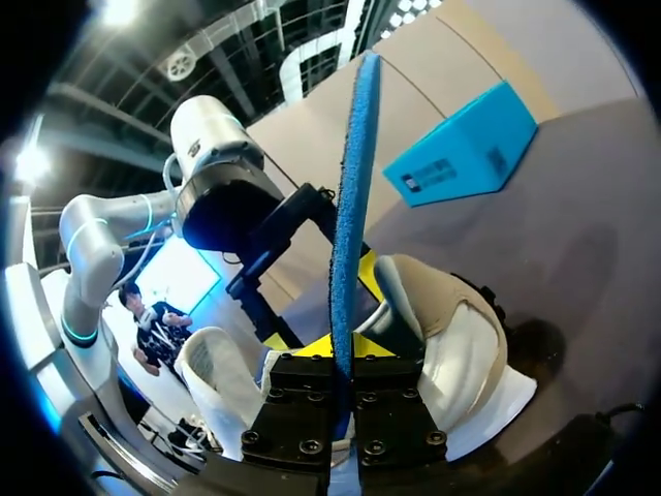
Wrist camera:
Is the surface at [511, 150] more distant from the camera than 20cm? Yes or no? yes
